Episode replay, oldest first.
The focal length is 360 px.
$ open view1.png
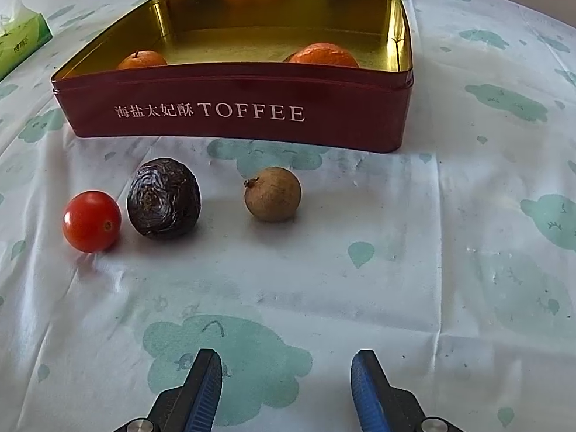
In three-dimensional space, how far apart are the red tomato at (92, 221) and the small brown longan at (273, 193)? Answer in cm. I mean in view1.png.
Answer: 8.6 cm
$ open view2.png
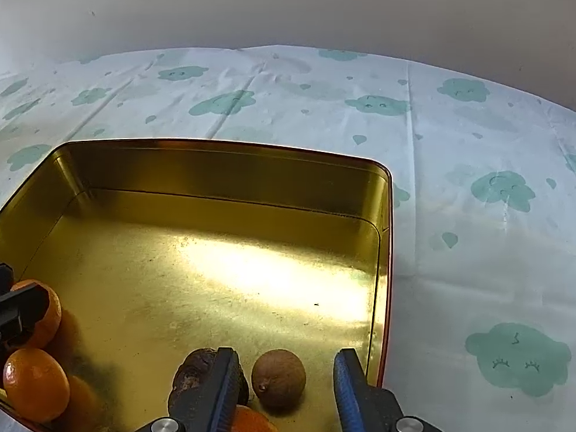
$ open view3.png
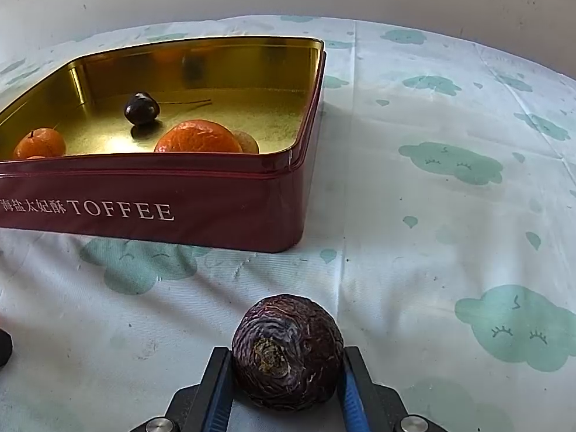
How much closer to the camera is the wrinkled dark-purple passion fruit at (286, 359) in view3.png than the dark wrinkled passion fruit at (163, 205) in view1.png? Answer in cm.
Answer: 5.1 cm
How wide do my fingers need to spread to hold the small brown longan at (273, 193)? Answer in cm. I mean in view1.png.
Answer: 2.6 cm
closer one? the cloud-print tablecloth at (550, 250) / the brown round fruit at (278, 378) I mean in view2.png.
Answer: the brown round fruit
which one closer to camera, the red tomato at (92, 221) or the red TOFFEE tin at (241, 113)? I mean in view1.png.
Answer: the red tomato
